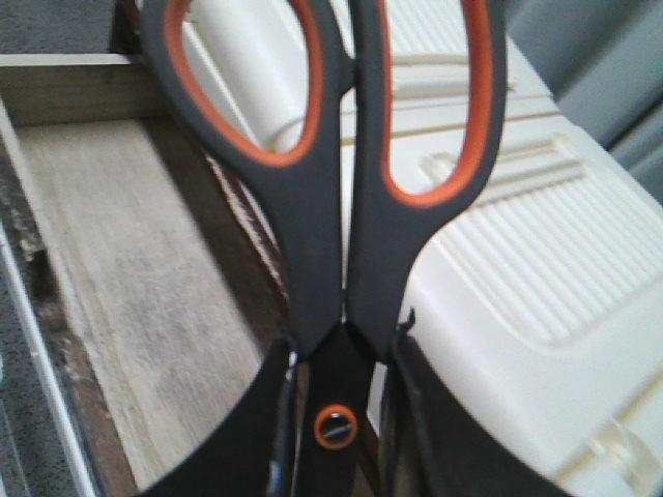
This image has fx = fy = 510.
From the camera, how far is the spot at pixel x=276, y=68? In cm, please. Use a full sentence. The distance between the lens and the spot at pixel x=276, y=68 is 23.3 centimeters.
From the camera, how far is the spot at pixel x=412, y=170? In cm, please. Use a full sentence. The distance between the lens and the spot at pixel x=412, y=170 is 23.5 centimeters.
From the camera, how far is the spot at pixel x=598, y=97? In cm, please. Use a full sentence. The distance between the lens and the spot at pixel x=598, y=97 is 55.8 centimeters.
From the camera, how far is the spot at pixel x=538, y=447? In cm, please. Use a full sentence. The distance between the lens and the spot at pixel x=538, y=447 is 16.3 centimeters.
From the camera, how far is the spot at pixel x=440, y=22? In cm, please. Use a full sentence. The distance between the lens and the spot at pixel x=440, y=22 is 33.1 centimeters.
